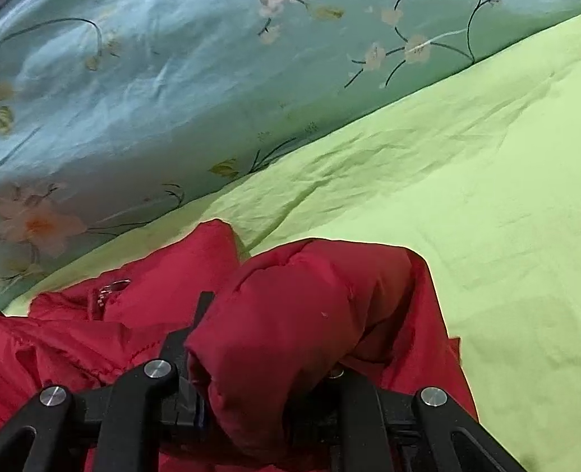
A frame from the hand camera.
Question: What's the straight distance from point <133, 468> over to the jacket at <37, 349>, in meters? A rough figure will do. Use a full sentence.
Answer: The actual distance between point <133, 468> and the jacket at <37, 349> is close to 0.12 m.

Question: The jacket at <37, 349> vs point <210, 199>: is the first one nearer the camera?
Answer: Yes

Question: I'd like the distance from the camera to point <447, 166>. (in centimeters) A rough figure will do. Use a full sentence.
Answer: Relative to the camera, point <447, 166> sits at a depth of 25 cm.

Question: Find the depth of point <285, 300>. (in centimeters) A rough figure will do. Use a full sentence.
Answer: The range from the camera to point <285, 300> is 8 cm.

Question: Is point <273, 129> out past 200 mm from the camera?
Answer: Yes

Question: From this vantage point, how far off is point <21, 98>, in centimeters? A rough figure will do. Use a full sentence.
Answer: Measured from the camera, point <21, 98> is 20 cm away.

